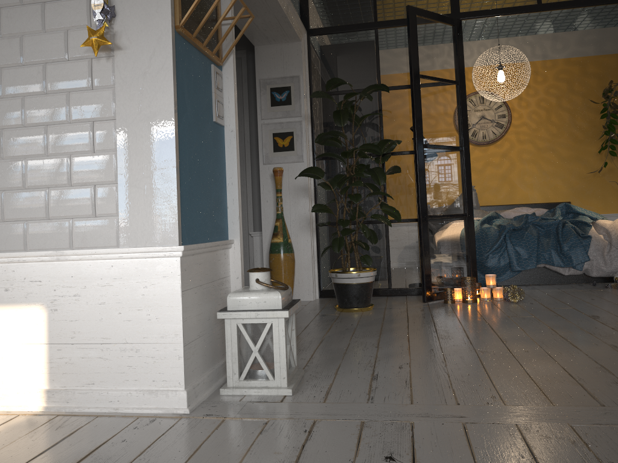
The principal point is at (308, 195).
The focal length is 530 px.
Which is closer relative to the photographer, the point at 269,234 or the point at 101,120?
the point at 101,120

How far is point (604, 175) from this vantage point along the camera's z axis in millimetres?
6758

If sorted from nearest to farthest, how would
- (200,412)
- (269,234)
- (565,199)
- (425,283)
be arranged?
(200,412) < (425,283) < (269,234) < (565,199)

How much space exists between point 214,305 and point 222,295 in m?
0.11

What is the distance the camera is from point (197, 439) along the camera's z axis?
166cm

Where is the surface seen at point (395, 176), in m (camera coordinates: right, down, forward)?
(0.74, -0.16, 4.58)

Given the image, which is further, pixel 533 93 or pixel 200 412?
pixel 533 93

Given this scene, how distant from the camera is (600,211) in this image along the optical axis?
6747mm

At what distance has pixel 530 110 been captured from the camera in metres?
6.95

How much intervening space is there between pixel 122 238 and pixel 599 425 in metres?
1.69

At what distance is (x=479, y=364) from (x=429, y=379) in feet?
1.07

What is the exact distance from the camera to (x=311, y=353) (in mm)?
2671

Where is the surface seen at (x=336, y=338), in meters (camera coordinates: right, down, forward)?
(0.15, 0.81, 3.01)

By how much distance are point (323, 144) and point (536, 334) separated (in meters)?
2.21

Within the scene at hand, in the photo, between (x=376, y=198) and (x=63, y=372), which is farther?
(x=376, y=198)

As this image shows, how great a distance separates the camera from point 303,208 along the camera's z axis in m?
4.55

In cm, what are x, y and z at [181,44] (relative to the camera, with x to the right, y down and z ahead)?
(-49, -59, 207)

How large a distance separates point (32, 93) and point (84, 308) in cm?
85

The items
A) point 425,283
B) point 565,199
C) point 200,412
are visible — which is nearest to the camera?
point 200,412

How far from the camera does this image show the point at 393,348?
2704 millimetres

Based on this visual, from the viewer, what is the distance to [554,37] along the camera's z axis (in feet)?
22.7

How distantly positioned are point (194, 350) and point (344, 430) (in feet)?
2.17

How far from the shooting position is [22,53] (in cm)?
207
